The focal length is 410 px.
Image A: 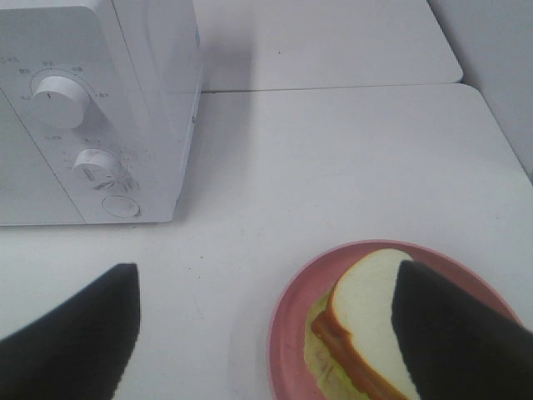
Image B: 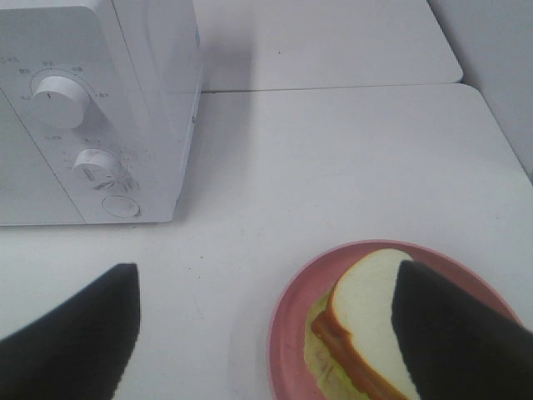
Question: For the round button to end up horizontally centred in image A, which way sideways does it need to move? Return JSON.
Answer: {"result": "right"}

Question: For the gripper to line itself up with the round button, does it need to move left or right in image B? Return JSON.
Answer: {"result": "left"}

